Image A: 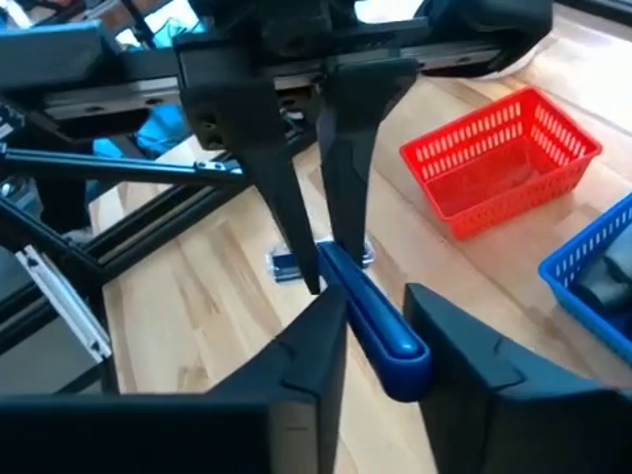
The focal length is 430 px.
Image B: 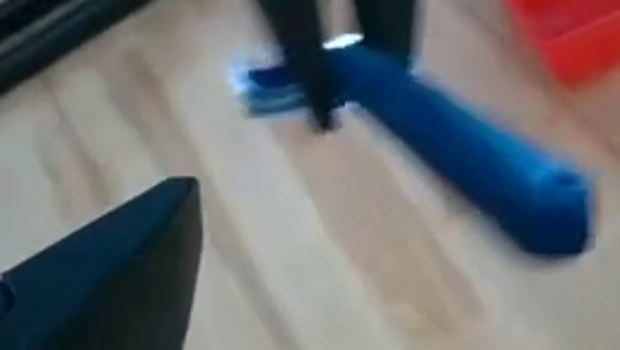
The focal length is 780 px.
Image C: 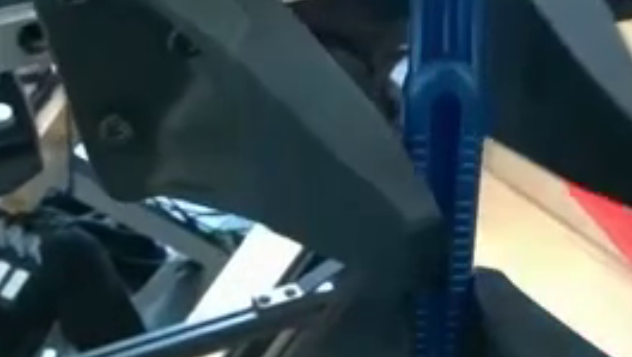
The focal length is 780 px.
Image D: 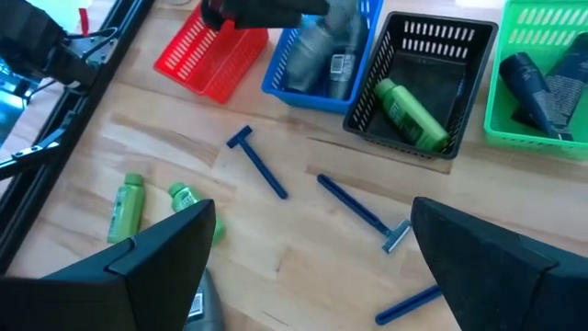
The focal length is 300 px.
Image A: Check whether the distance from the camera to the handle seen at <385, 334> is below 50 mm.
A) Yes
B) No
B
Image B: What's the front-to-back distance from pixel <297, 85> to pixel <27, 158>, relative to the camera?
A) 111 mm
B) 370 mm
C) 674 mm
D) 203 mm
B
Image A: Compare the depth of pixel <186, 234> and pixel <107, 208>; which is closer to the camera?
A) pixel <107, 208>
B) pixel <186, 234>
B
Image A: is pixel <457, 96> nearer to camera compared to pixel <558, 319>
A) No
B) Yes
A
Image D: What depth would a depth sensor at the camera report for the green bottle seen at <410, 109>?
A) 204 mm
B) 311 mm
B
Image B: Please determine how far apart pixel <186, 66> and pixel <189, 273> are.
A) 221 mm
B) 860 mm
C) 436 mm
C
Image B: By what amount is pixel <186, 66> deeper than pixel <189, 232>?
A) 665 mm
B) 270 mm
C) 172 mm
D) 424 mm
D
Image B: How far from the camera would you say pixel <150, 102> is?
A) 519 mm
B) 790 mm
A
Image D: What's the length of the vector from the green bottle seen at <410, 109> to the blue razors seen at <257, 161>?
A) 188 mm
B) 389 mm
A
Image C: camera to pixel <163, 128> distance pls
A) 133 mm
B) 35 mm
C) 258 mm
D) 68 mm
A
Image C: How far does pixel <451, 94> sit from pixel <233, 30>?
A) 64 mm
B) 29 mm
B
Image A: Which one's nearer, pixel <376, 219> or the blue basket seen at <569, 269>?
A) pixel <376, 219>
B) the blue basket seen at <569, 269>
B
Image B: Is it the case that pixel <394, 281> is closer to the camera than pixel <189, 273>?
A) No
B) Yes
A
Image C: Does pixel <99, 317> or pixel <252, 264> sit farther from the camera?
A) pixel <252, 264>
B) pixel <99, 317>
B
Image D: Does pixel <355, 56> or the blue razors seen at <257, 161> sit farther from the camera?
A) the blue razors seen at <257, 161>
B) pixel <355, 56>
A
